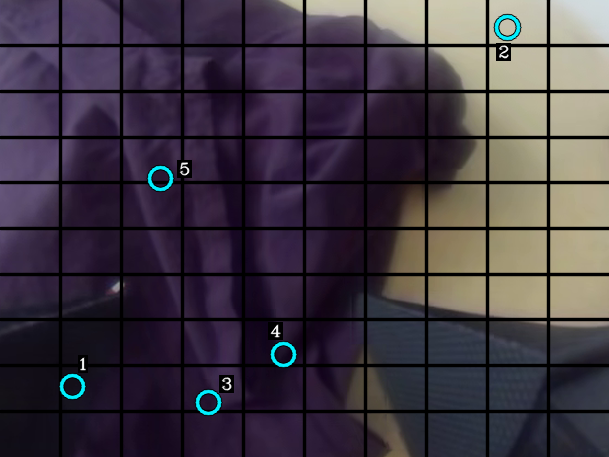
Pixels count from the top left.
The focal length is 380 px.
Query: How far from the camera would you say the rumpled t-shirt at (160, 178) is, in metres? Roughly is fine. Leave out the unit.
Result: 0.17
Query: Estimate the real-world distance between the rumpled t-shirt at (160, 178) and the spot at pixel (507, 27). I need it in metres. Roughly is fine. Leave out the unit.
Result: 0.31
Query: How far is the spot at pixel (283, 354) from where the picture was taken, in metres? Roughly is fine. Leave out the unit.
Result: 0.16
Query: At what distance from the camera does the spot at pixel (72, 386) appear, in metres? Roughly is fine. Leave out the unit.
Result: 0.07
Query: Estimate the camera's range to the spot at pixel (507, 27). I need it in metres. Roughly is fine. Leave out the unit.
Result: 0.26
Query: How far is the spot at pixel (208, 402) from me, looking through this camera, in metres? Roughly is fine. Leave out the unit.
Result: 0.16
